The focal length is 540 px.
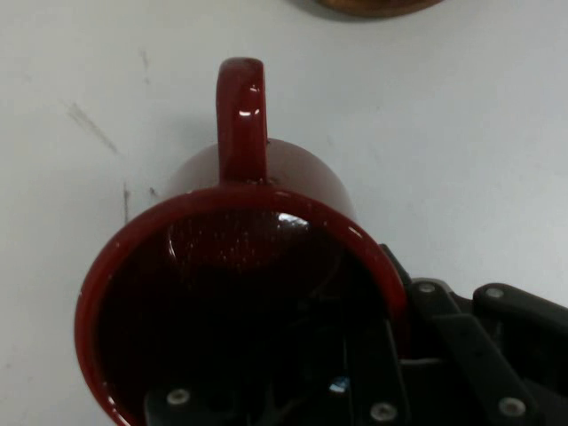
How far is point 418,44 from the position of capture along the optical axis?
27.4 cm

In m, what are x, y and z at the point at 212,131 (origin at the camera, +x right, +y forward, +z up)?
(-0.038, 0.285, 0.043)

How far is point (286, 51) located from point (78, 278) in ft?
0.549

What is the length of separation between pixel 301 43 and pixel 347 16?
0.027m

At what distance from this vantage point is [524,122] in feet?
0.885

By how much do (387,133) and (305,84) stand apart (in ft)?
0.164

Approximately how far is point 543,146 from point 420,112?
6.2cm

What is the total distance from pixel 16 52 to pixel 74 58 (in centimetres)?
3.3

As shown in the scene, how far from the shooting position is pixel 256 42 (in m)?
0.285

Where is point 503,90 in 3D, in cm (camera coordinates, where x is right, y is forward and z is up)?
(10.9, 27.0, 6.1)

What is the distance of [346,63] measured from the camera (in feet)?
0.915

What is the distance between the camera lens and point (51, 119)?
0.967 ft

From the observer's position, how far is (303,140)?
0.286 meters

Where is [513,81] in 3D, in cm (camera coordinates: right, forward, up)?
(11.4, 26.9, 6.5)

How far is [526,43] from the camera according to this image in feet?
0.879

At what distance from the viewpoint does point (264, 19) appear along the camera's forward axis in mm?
285

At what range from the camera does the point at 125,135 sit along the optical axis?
0.953ft

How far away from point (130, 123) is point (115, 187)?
3.5cm
